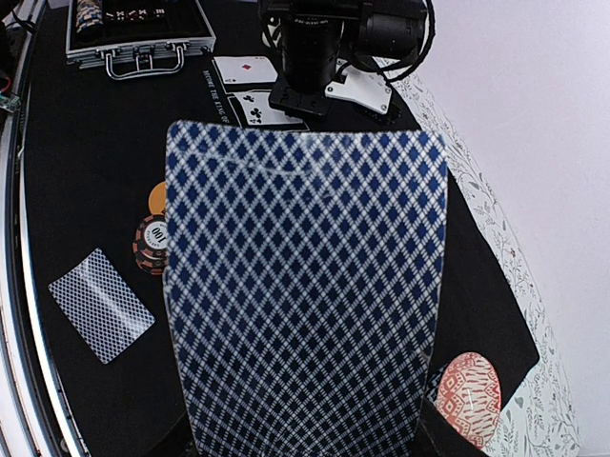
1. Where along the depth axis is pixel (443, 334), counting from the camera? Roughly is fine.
37 centimeters from the camera.
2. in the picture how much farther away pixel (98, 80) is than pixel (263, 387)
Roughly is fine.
I'd say 25 centimeters.
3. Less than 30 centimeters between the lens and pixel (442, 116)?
No.
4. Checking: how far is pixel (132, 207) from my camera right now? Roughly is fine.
28 centimeters, roughly.
